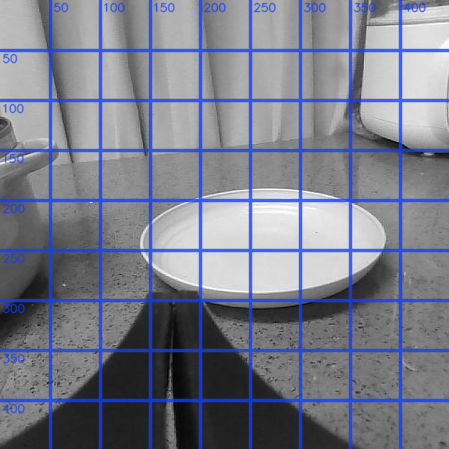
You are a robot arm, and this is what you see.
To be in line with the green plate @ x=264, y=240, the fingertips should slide 86 mm to the right.
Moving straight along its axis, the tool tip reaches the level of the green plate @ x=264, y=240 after 282 mm.
